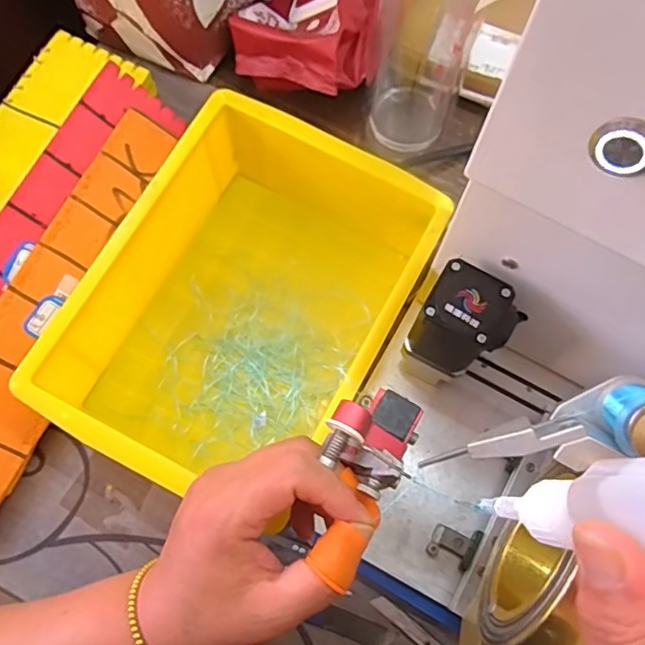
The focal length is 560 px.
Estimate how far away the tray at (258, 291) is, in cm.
39.0
